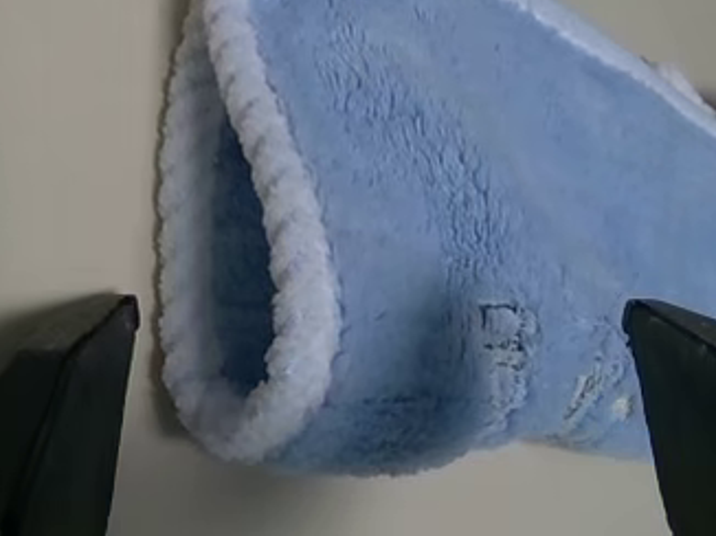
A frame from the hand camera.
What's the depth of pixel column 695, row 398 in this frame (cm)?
10.3 cm
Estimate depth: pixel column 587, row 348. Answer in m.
0.153 m
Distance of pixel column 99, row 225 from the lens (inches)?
4.9 in
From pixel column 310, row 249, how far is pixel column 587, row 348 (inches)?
2.6 in
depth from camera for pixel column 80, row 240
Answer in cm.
12.1 cm
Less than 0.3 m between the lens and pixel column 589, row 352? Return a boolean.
true
